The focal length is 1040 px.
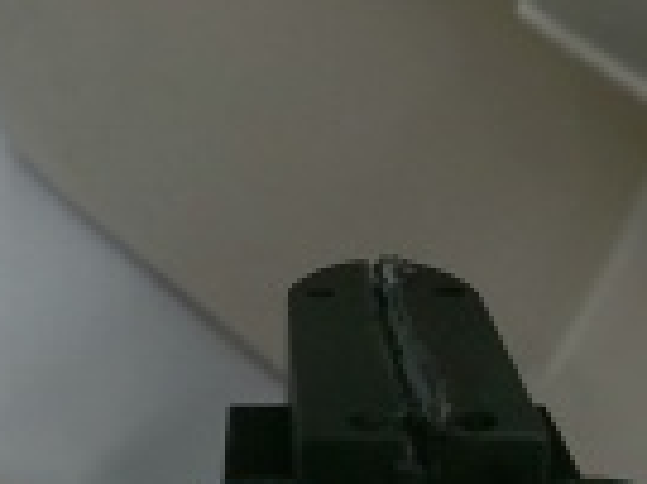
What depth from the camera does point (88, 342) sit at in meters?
0.201

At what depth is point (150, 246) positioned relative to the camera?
0.201m

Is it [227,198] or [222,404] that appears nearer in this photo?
[227,198]

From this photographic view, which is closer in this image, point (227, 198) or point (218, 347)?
point (227, 198)

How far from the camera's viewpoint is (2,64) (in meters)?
0.202

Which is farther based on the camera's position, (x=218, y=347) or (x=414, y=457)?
(x=218, y=347)

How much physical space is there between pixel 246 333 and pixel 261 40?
0.068 meters

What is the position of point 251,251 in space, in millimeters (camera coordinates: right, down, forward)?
(-12, 2, 177)

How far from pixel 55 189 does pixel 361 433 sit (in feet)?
0.514

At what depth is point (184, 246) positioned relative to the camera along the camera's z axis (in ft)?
0.631

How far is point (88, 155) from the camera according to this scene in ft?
0.650

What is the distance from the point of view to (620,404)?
12.4cm

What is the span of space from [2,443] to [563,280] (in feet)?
0.369

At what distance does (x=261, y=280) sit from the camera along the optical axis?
18.1 cm

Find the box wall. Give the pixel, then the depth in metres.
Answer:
[275, 83], 0.148 metres

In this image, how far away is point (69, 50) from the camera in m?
0.181

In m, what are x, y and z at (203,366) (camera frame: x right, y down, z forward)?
(-0.023, 0.024, 0.200)

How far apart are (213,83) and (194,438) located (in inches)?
2.72
